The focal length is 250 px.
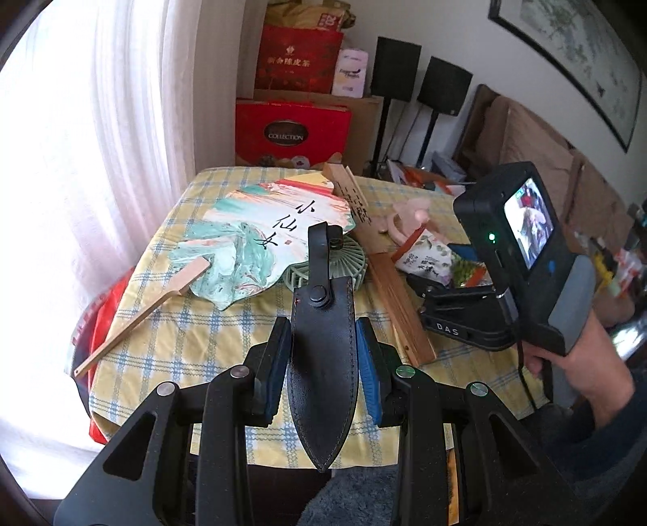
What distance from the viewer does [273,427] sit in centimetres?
14.2

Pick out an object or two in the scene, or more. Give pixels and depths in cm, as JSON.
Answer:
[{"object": "black leather sheath", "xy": [322, 364], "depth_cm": 10.7}]

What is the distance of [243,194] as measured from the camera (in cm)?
30.3

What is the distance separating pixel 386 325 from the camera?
211 millimetres

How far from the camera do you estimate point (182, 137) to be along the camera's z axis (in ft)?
1.025

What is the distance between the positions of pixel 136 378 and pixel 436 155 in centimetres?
128.5

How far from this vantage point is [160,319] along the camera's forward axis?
0.184 metres

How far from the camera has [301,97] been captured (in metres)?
0.582

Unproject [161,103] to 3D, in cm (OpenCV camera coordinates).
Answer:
(-23.3, -22.8, 25.2)

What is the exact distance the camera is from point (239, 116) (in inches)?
21.41

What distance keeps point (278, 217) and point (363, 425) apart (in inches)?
7.88

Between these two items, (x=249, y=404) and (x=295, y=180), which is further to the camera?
(x=295, y=180)

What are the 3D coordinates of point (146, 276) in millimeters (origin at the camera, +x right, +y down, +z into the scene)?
(-183, 16, 215)

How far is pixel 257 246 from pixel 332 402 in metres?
0.157

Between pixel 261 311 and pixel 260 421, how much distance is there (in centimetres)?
14.3

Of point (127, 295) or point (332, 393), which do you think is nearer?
point (332, 393)

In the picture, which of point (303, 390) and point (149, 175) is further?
point (149, 175)

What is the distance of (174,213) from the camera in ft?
0.951
